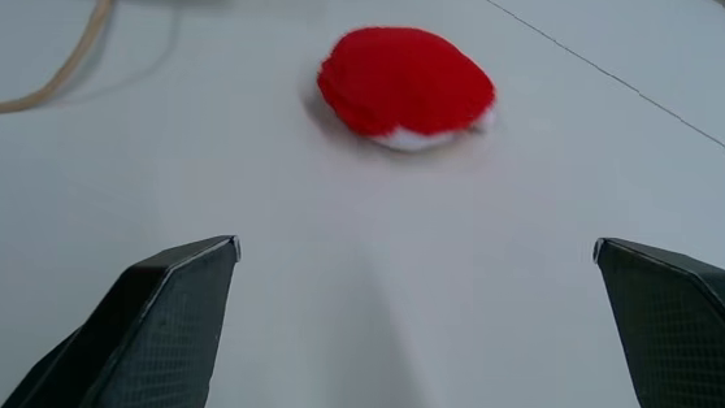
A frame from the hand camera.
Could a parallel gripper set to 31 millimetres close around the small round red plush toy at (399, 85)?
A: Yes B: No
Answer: B
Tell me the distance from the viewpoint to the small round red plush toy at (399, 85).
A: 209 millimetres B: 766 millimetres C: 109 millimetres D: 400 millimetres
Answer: A
